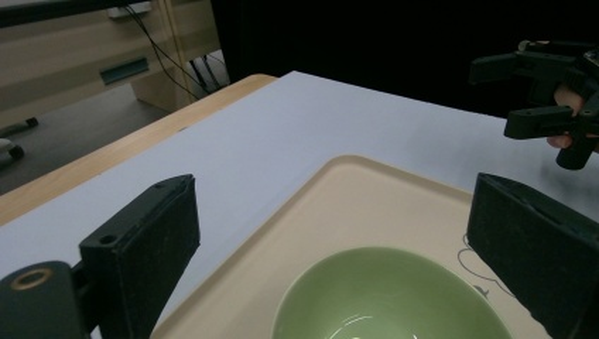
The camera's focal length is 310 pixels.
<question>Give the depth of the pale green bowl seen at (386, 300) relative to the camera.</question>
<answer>~20.5cm</answer>
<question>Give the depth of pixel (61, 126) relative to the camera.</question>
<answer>~165.7cm</answer>
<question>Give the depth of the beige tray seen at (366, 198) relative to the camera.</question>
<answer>~32.4cm</answer>
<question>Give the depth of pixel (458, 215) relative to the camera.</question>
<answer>~30.1cm</answer>
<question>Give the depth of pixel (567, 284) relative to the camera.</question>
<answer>~6.4cm</answer>
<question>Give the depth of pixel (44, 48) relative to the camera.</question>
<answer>~103.2cm</answer>
